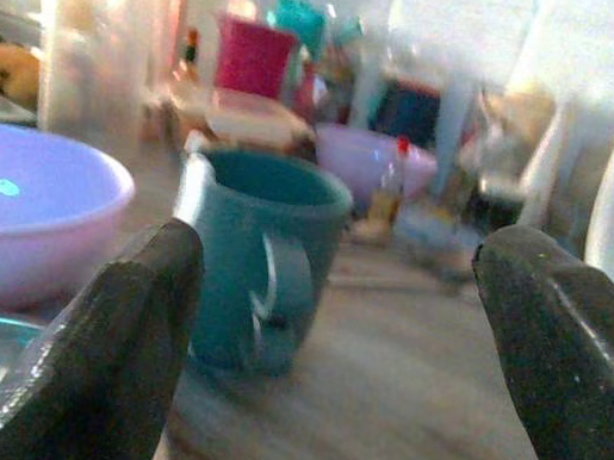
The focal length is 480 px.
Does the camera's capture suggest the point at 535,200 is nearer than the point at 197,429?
No

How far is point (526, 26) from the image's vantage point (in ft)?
1.931

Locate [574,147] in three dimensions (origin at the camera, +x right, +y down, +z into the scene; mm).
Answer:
(317, -99, 573)

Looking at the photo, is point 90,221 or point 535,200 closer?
point 90,221

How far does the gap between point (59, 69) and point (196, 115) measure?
113mm

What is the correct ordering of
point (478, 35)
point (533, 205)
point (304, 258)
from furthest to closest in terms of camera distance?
point (478, 35) → point (533, 205) → point (304, 258)

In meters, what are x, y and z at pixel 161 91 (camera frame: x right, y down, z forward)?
(-0.143, -0.136, 0.468)

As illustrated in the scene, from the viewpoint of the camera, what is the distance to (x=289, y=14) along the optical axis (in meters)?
0.653

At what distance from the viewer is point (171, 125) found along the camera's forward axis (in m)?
0.444

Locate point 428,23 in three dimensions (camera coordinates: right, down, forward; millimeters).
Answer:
(163, -279, 644)

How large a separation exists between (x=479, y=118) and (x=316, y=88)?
0.696 feet

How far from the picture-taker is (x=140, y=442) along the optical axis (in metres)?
0.070

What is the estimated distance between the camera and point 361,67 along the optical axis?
65.7 cm

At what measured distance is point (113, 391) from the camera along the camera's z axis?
0.061m

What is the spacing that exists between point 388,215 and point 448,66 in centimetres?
29.4

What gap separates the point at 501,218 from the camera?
50.6 cm

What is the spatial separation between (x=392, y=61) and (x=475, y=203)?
24.9 centimetres

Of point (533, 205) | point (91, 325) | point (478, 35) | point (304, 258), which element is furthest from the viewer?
point (478, 35)

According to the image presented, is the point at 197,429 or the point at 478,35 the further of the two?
the point at 478,35

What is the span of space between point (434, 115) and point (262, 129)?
272mm

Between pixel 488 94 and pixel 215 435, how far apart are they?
0.537 m

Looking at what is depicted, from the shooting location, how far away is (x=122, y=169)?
0.269m

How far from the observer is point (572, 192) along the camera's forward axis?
56.3cm
